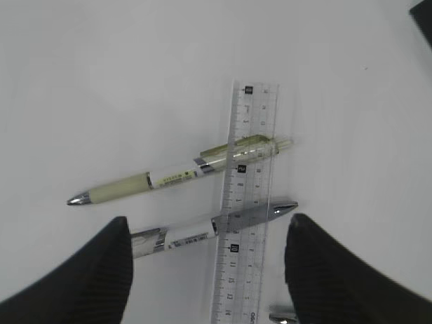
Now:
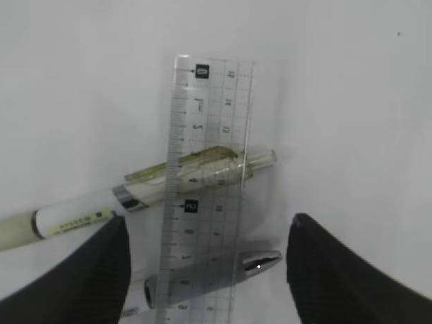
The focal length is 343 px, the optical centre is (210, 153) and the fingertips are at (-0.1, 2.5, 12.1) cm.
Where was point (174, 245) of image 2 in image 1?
[231, 192]
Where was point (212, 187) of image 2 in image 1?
[254, 158]
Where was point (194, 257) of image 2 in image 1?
[243, 200]
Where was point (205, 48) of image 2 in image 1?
[250, 76]
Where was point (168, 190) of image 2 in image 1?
[228, 159]
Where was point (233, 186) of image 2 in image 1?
[267, 158]
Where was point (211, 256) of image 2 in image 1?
[254, 200]
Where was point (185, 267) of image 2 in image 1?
[237, 206]
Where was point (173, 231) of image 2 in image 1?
[230, 184]
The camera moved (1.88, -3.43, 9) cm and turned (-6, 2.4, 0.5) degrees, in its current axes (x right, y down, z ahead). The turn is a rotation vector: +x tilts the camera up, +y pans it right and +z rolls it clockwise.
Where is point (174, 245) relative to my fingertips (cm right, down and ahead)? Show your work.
Match in image 1: (231, 192)
Lens distortion: small
Without the rotation = (231, 192) rotated by (6, -2.4, -0.5) degrees = (217, 156)
Disparity in y = 156 − 245 = -89 px
Pixels from centre = 156 − 153 = 3 px
Depth = (focal length × move down − pixels from centre × move ahead) / disparity = (343 × (-3.43) − 3 × 9) / (-89) = (-1176.49 − 27) / (-89) = -1203.49 / (-89) = 13.5 cm
Right of the camera = (x − centre x) × depth / focal length = (174 − 210) × 13.5 / 343 = -1.4 cm
Down from the camera = (y − centre y) × depth / focal length = (245 − 153) × 13.5 / 343 = 3.6 cm
From the fingertips = (right, down, depth) − fingertips = (-1.4, 3.6, 13.5) − (-0.1, 2.5, 12.1) = (-1.3, 1.1, 1.4) cm
Is that point where the fingertips would close? maybe
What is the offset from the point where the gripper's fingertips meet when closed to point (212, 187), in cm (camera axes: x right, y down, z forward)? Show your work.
Match in image 1: (254, 158)
Lens distortion: small
Without the rotation = (254, 158) rotated by (6, -2.4, -0.5) degrees = (239, 122)
Disparity in y = 122 − 187 = -65 px
Pixels from centre = 122 − 153 = -31 px
Depth = (focal length × move down − pixels from centre × move ahead) / disparity = (343 × (-3.43) − (-31) × 9) / (-65) = (-1176.49 − (-279)) / (-65) = -897.49 / (-65) = 13.8 cm
Right of the camera = (x − centre x) × depth / focal length = (212 − 210) × 13.8 / 343 = 0.1 cm
Down from the camera = (y − centre y) × depth / focal length = (187 − 153) × 13.8 / 343 = 1.4 cm
From the fingertips = (right, down, depth) − fingertips = (0.1, 1.4, 13.8) − (-0.1, 2.5, 12.1) = (0.2, -1.1, 1.7) cm
Is that point where the fingertips would close? no
